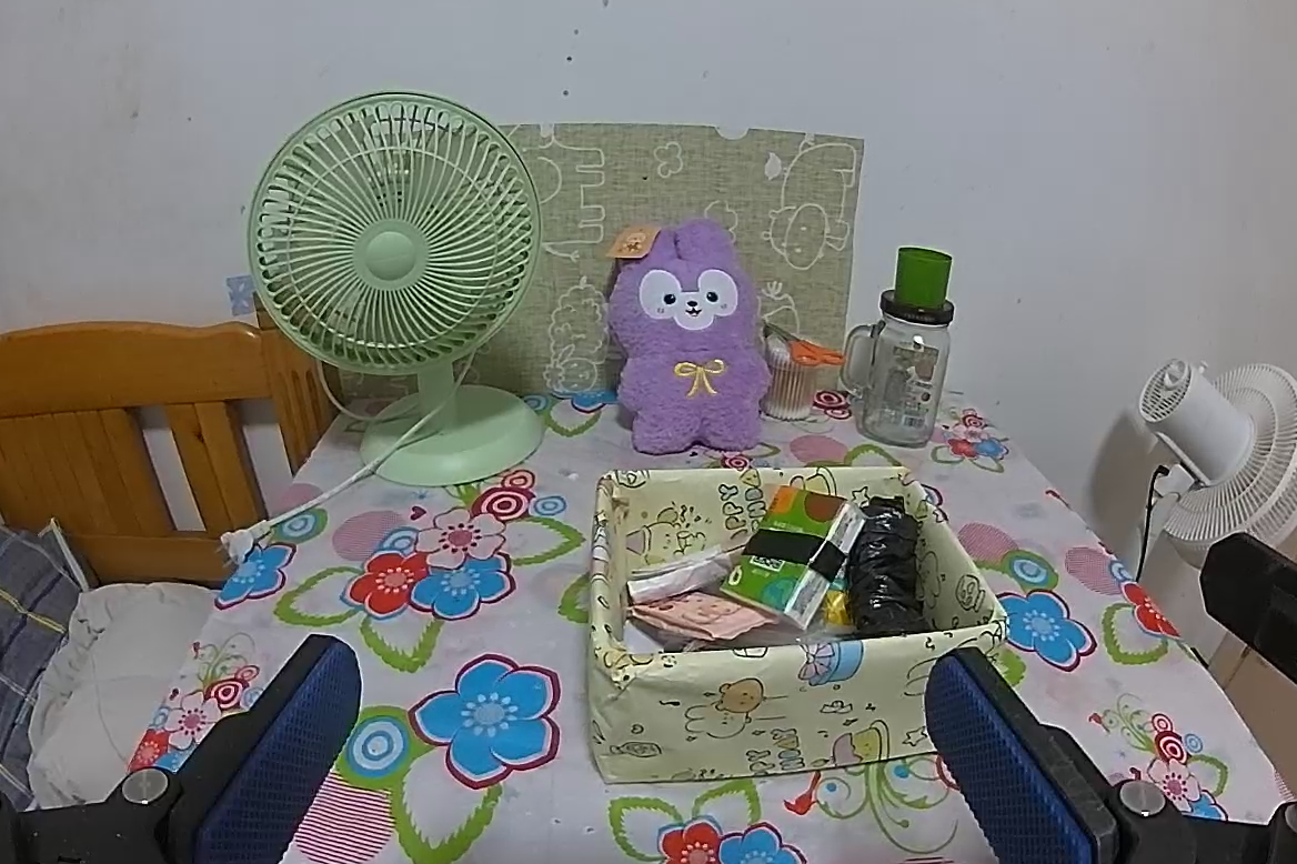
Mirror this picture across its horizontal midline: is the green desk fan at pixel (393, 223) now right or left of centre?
left

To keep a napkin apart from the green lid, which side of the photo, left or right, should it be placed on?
left

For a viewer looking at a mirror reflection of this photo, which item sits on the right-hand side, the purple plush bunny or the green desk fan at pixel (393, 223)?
the green desk fan

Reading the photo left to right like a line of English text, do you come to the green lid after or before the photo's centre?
after

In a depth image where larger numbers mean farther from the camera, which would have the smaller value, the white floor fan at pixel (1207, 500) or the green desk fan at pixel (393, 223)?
the green desk fan

